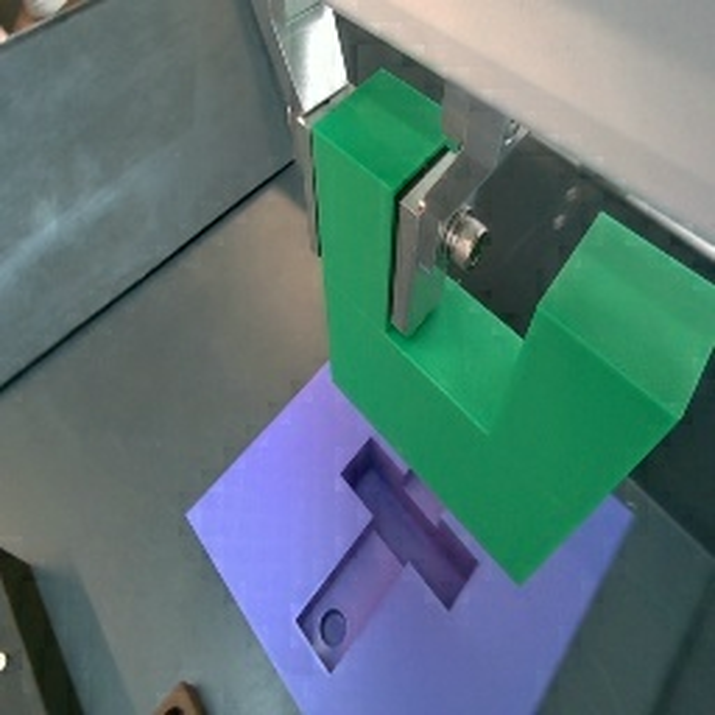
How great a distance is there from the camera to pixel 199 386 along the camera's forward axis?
42.7 cm

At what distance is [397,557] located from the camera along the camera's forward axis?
0.331 meters

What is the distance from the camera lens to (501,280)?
422mm

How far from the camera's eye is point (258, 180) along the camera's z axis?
54.5 centimetres

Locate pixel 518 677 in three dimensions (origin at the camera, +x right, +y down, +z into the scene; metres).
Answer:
(0.105, 0.150, 0.269)

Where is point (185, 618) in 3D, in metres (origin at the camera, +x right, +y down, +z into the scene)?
(-0.128, 0.154, 0.338)

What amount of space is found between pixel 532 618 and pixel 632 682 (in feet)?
0.333

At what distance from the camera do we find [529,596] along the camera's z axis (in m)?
0.289

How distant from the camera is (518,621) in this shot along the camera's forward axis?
283 mm

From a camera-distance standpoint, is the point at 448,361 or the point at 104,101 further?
the point at 104,101

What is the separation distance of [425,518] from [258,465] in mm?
132

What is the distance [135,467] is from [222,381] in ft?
0.317

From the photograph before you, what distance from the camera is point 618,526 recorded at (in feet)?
1.005

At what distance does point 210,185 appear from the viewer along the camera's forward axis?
51.8 centimetres

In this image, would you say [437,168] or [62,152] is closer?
[437,168]

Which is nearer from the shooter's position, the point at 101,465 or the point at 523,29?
the point at 523,29

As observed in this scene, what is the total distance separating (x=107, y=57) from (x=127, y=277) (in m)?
0.178
